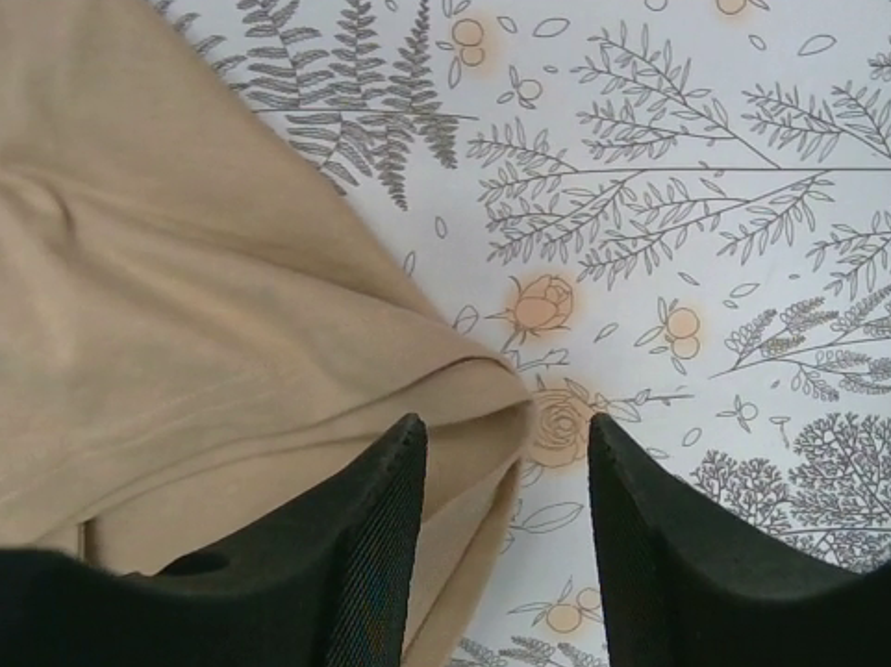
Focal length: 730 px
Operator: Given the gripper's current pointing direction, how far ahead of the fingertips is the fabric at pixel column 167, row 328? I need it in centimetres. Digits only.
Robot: 5.5
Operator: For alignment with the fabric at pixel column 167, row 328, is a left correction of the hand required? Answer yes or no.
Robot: Yes
